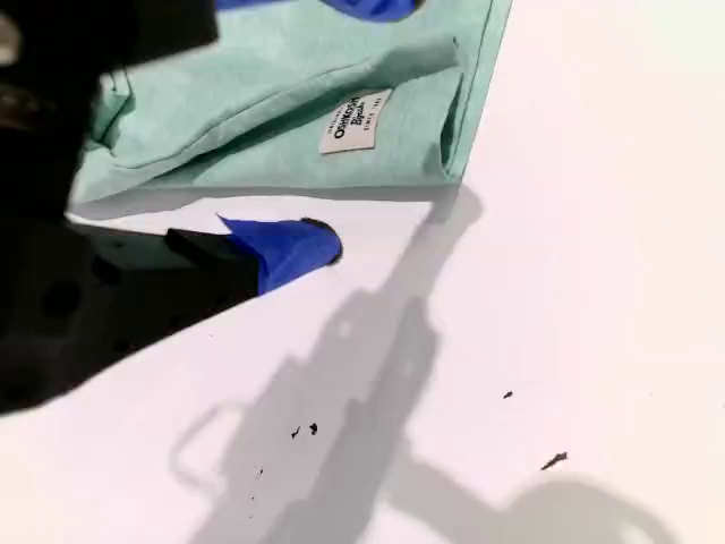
- further back: the spot at <156, 351> or the spot at <674, 23>: The spot at <156, 351>
- farther from viewpoint the spot at <529, 88> vs the spot at <692, 230>: The spot at <529, 88>
- the spot at <156, 195> camera range: 0.227 m
